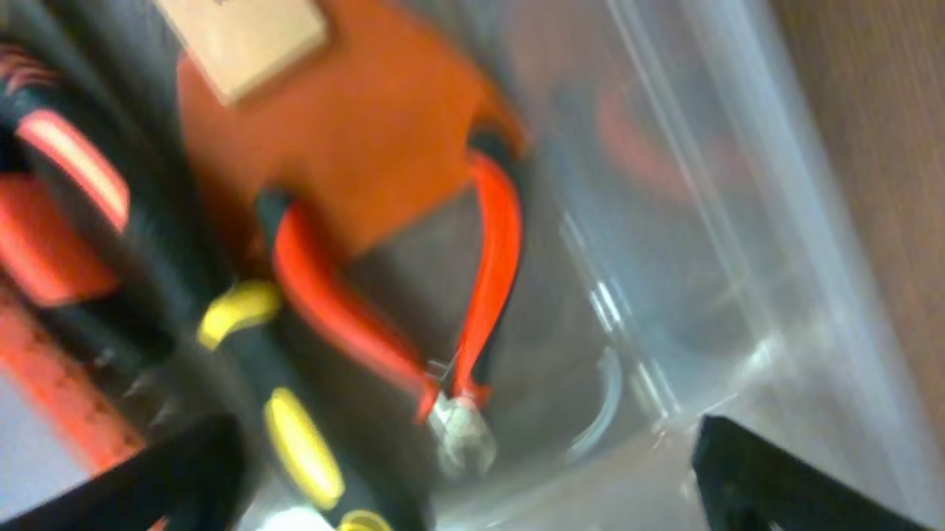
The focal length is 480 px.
[request] With the camera held level facing north, which way from centre lies the orange strip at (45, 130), east or west?
[reply] West.
[request] Turned upside down, would this picture show the orange strip on the gripper's right?
[reply] Yes.
